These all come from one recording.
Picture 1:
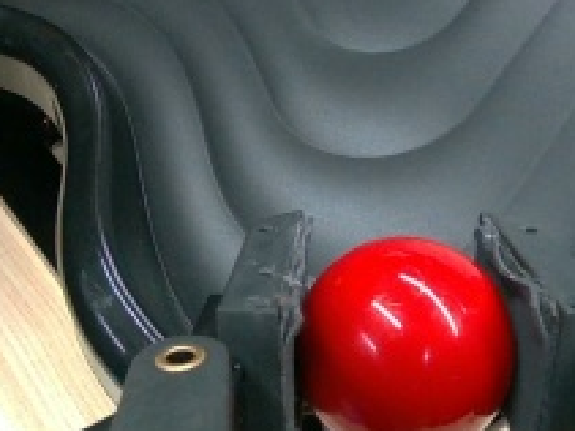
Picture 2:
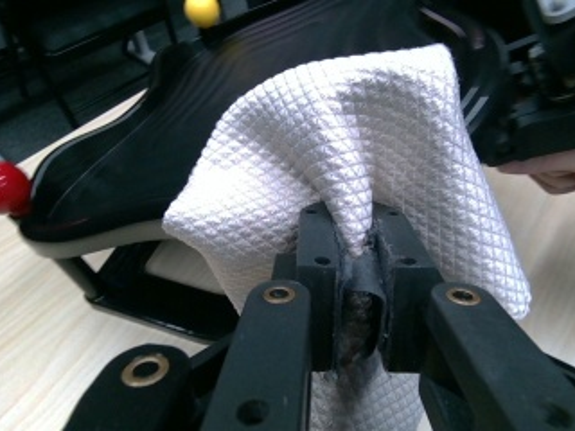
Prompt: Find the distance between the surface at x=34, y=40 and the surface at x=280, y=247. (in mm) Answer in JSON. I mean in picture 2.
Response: {"answer_mm": 1280}

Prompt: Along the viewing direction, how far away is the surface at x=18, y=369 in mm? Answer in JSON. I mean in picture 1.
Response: {"answer_mm": 224}

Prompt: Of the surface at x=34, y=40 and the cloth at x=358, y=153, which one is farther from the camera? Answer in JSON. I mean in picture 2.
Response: {"answer": "surface at x=34, y=40"}

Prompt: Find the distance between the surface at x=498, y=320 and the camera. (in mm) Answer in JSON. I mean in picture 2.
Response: {"answer_mm": 60}

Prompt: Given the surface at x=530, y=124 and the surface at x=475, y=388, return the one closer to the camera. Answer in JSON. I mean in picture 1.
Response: {"answer": "surface at x=475, y=388"}

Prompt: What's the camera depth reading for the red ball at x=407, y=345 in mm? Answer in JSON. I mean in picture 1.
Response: {"answer_mm": 80}

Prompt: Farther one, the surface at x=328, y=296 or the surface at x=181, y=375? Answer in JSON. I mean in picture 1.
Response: {"answer": "surface at x=328, y=296"}

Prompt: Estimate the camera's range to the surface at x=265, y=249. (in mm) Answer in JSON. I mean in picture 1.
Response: {"answer_mm": 92}

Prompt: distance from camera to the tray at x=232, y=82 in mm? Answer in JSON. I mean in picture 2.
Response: {"answer_mm": 309}

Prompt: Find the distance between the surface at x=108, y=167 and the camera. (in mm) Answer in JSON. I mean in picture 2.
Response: {"answer_mm": 279}

